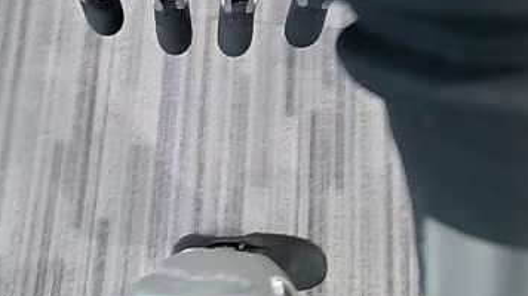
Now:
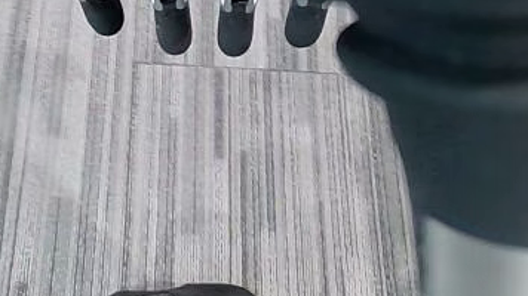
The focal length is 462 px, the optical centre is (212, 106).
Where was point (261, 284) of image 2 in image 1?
[326, 239]
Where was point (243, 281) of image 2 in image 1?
[309, 235]
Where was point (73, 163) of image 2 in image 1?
[150, 113]
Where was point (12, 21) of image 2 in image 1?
out of view
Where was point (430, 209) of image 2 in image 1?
on the gripper
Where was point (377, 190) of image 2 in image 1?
hidden
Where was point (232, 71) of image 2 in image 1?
hidden
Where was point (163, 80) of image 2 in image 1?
hidden
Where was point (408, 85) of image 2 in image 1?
on the gripper
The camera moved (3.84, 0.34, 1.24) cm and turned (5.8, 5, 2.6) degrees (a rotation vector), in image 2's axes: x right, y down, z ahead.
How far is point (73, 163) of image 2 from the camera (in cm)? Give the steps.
In image 1: (150, 113)
Lens distortion: small
With the camera's turn undone = (150, 113) rotated by (-5.8, -5, -2.6) degrees = (109, 164)
Shift in x = 109 - 73 = 36 px
Pixels from centre = 109 - 212 = -103 px
Depth = (focal length · move right - pixels from centre · move ahead) / shift = (462 · 3.84 - (-103) · 1.24) / 36 = (1774.08 - (-127.72)) / 36 = 1901.8 / 36 = 52.8 cm
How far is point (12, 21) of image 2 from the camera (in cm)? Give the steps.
In image 1: out of view, so can't triangulate
Depth ≈ 56.8 cm
